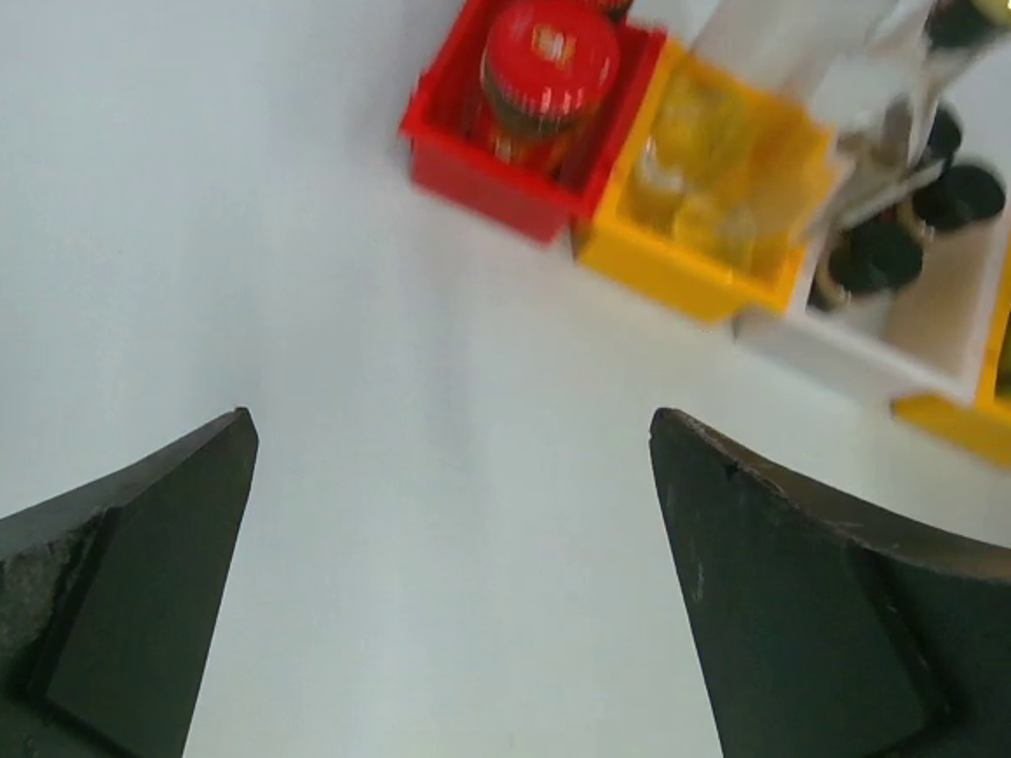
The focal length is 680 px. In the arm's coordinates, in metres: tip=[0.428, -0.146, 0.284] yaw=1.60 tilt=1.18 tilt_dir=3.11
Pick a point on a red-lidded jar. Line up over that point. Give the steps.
Red-lidded jar: at (551, 53)
Spot straight below the gripper: (396, 507)
Error right in the image ~ 0.065 m
Error up in the image ~ 0.204 m
Image right, in the arm's axes = (cos(yaw), sin(yaw)) = (cos(1.60), sin(1.60)) = (-0.029, 1.000)
Image up, in the arm's axes = (-sin(yaw), cos(yaw)) = (-1.000, -0.029)
Move = error right * image right + error up * image up = 0.065 * (-0.029, 1.000) + 0.204 * (-1.000, -0.029) = (-0.206, 0.059) m
New position = tip + move = (0.428, -0.146) + (-0.206, 0.059) = (0.222, -0.087) m
Distance to move = sqrt((-0.206)**2 + 0.059**2) = 0.214 m
Lined up before moving (within 0.02 m)? 0.214 >= 0.02, so no
